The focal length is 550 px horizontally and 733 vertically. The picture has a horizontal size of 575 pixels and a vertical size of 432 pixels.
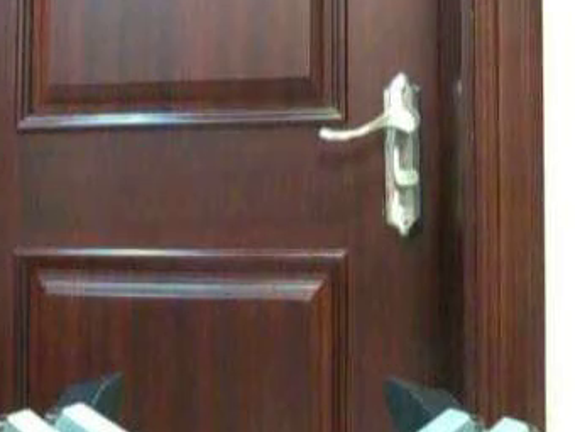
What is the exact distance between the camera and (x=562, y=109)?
1.972 ft

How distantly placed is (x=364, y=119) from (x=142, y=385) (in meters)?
0.379

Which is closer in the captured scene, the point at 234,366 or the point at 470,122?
the point at 470,122

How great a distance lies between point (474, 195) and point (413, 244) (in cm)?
10.9

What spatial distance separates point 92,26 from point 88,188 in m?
0.162

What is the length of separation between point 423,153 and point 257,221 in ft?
0.696

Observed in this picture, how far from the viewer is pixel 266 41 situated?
0.703 meters

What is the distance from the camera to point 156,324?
0.697m

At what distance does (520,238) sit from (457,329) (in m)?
0.099

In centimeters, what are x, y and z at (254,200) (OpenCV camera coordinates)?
(-4.3, -1.4, 69.8)

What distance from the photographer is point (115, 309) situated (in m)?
0.698

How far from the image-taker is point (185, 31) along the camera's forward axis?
0.705 meters

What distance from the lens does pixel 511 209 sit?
583 millimetres

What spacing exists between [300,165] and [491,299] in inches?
9.77

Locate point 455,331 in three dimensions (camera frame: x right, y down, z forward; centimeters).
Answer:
(18.3, 9.5, 62.8)

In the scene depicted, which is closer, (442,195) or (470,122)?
(470,122)

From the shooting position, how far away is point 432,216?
0.689 meters

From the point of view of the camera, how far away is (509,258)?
0.581m

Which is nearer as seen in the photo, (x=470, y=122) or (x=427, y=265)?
(x=470, y=122)

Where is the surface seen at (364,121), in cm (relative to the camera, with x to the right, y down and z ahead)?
(9.4, -8.9, 70.0)

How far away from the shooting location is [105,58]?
705 mm
